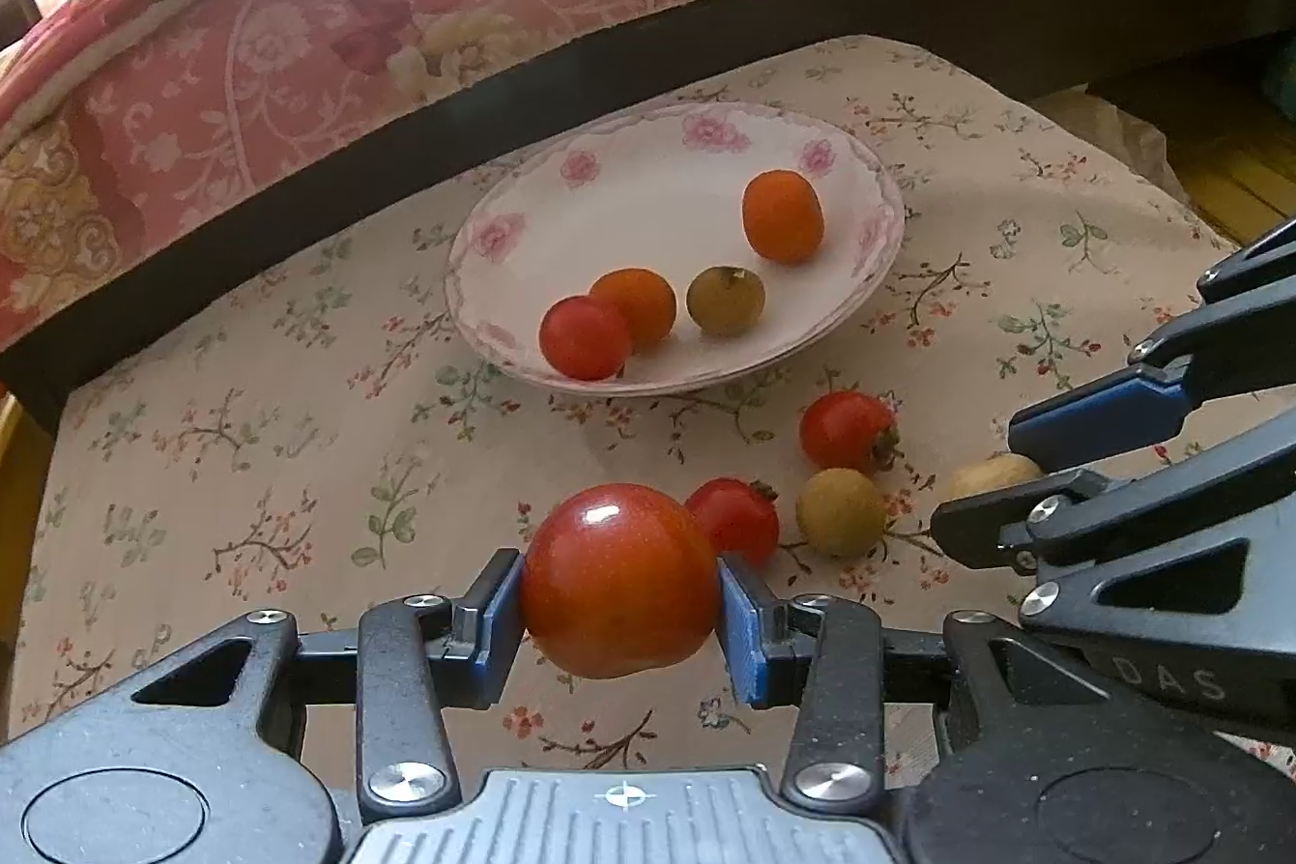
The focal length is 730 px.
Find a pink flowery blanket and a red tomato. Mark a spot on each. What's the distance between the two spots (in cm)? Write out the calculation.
Pink flowery blanket: pixel (204, 69), depth ≈ 31.7 cm
Red tomato: pixel (618, 588), depth ≈ 12.9 cm
Gap in the image plane ≈ 31.5 cm
Depth gap = 31.7 - 12.9 = 18.8 cm
Straight-line distance = sqrt(gap in the image plane^2 + depth gap^2) = sqrt(31.5^2 + 18.8^2) = 36.7 cm
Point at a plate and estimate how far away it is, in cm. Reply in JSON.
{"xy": [645, 187], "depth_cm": 33.3}
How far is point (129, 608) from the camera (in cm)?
24.2
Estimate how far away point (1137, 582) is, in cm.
7.8
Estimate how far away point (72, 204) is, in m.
0.314
